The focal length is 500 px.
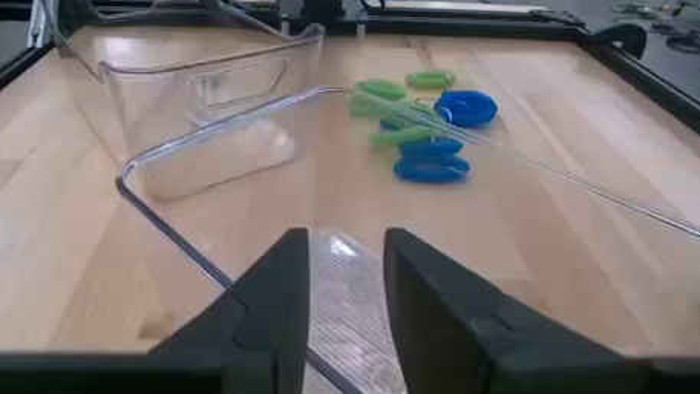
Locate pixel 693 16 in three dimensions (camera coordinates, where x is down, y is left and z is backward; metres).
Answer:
(-1.203, -2.257, -3.497)

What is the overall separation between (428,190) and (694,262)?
0.183 metres

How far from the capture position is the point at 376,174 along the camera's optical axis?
16.45 inches

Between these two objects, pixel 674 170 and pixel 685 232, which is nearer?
pixel 685 232

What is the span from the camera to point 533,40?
0.779 metres

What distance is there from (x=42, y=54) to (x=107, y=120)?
23.1 cm

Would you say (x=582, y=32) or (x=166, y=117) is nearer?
(x=166, y=117)

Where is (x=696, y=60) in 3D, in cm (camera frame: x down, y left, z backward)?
(-84.9, -212.8, -328.1)

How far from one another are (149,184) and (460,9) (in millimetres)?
630

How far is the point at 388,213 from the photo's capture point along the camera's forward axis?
373 mm

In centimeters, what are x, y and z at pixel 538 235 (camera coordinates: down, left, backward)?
(2.7, -13.3, -37.2)

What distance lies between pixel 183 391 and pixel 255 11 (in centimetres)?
80.4

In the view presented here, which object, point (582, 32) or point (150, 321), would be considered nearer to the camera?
point (150, 321)

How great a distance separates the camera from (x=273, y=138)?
0.405 m

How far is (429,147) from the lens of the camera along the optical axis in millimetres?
432

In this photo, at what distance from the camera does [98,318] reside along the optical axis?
0.264m

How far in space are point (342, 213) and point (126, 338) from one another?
0.559ft

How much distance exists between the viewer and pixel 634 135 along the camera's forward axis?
0.528m

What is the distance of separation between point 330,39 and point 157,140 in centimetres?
42.6

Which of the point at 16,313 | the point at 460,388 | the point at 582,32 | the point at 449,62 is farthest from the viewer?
the point at 582,32

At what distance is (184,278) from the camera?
0.972ft

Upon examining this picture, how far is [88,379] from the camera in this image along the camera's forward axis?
0.107 feet

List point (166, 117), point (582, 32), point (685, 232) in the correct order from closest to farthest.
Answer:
1. point (166, 117)
2. point (685, 232)
3. point (582, 32)
